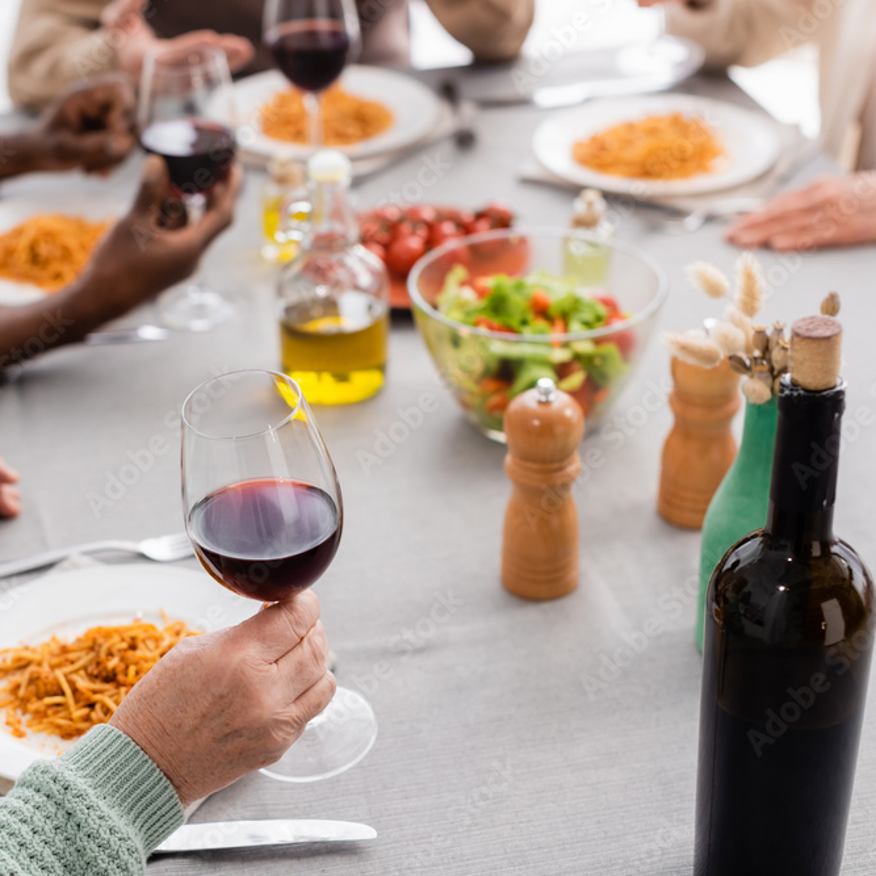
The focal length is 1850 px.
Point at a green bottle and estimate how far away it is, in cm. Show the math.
Position in the image: (737, 498)
Opposite edges: (695, 645), (774, 398)
Apparent span = √((774 − 695)² + (645 − 398)²) = 259 px
Physical span ≈ 16.6 cm
Distance from the camera = focal length × physical span / apparent span = 1850 × 16.6 / 259 = 118.6 cm
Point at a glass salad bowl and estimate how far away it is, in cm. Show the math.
Position in the image: (536, 317)
Opposite edges: (418, 322), (659, 311)
Apparent span = √((659 − 418)² + (322 − 311)²) = 241 px
Physical span ≈ 19.3 cm
Distance from the camera = focal length × physical span / apparent span = 1850 × 19.3 / 241 = 148.2 cm
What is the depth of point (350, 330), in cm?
153.5
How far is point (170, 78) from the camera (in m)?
1.671
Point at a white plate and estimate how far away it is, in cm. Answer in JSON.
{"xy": [40, 624], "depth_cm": 127.6}
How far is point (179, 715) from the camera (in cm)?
108.7
